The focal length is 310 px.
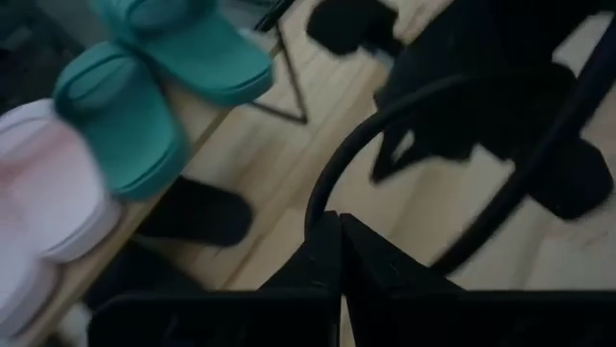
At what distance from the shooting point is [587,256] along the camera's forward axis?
29.9 centimetres

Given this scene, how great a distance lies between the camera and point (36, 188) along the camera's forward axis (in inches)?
11.76

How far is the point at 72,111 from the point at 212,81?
15.9 cm

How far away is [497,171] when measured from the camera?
35.8cm

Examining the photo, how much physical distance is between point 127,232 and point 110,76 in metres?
0.17

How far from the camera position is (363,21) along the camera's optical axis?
0.607 ft

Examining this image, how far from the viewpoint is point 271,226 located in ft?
1.33

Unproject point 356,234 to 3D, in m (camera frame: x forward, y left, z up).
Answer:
(0.086, -0.013, -0.016)

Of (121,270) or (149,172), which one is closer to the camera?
(149,172)

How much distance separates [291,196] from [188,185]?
0.530 ft

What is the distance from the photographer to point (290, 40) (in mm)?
556

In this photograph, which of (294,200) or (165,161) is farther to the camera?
(294,200)

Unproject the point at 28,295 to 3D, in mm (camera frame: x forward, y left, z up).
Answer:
(250, 229, -97)

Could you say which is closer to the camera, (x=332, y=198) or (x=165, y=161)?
(x=165, y=161)

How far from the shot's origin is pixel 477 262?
0.32m

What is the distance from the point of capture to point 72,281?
0.872 feet

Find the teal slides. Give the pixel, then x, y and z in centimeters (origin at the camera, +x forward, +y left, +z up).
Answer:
(126, 115), at (31.0, 18.4, 6.1)
